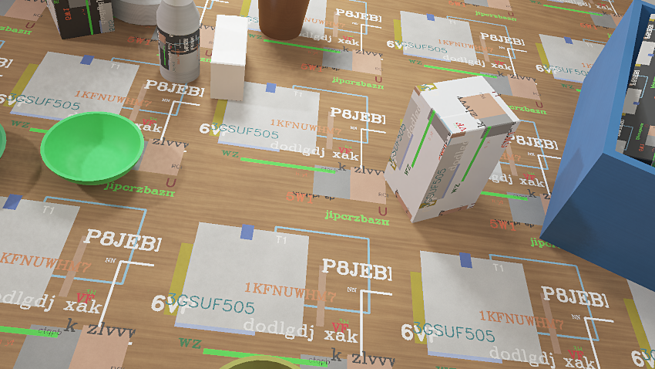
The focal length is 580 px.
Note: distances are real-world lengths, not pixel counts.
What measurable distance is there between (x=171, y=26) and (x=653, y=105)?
1.538 ft

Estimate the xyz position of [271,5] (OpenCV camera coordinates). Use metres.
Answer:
(-0.064, -0.207, 0.663)

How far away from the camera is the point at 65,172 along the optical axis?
0.507m

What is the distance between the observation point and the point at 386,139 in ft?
2.023

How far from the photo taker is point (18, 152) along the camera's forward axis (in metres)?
0.525

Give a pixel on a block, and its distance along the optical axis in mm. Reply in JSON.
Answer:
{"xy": [229, 58], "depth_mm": 586}

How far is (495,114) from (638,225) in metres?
0.159

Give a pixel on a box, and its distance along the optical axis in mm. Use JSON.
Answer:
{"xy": [448, 146], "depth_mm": 469}

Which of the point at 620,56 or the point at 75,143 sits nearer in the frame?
the point at 75,143

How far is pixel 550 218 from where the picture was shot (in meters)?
0.551

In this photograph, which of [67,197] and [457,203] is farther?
[457,203]

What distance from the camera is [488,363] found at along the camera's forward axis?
463mm

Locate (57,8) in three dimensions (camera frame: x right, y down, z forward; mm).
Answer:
(-286, -187, 608)

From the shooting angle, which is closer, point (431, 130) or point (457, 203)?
point (431, 130)

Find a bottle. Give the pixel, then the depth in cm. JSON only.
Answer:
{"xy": [179, 35], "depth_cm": 57.6}

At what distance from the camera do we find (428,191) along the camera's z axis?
0.513 metres

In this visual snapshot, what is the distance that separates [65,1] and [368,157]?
0.360 meters

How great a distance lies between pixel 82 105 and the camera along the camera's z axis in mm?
577

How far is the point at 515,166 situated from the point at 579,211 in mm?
115

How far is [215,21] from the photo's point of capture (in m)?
0.706
